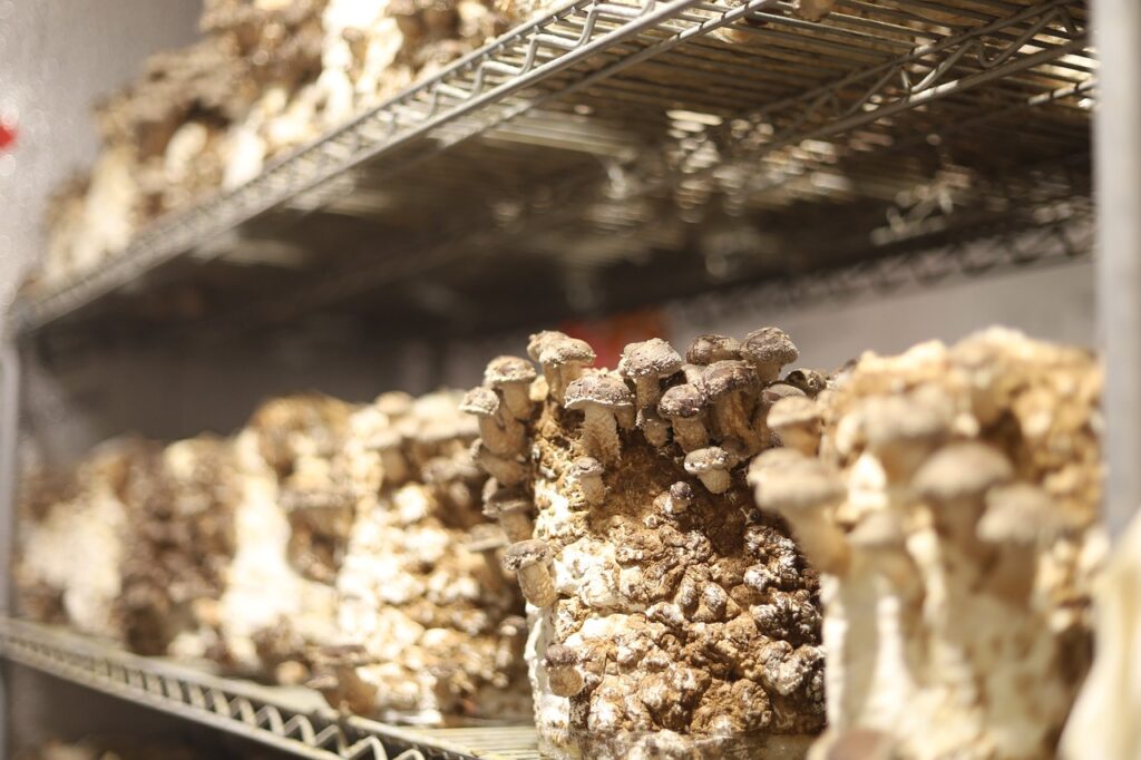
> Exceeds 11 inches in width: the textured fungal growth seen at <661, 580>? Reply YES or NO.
NO.
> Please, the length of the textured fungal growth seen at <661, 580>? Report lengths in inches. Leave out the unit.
8.8
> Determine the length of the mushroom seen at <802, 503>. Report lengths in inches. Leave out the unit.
2.4
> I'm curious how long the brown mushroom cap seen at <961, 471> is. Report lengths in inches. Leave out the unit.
1.5
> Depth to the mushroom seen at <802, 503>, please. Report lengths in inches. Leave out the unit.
28.4
